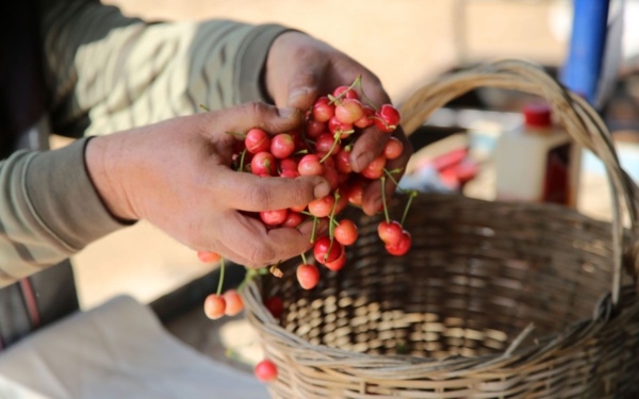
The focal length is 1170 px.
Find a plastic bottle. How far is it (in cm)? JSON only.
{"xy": [537, 161], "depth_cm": 177.8}
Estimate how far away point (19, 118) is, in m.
1.509
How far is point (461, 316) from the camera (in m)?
1.632
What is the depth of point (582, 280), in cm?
154.0
